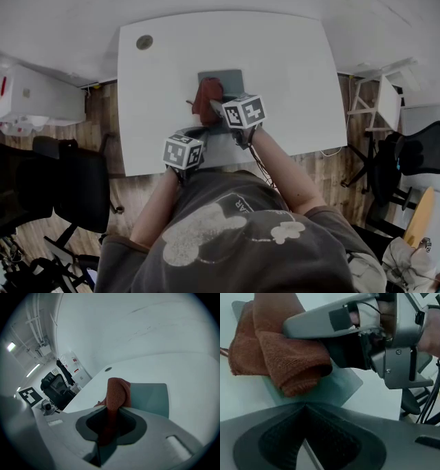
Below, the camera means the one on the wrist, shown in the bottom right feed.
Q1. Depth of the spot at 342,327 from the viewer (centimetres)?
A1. Around 11.2 cm

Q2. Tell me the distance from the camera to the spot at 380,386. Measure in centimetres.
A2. Around 34.6 cm

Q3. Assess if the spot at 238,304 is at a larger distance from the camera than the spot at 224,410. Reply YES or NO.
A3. YES

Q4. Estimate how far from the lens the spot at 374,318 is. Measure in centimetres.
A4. Around 11.1 cm

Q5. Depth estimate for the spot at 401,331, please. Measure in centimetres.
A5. Around 10.0 cm

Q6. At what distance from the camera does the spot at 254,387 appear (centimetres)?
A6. Around 13.2 cm

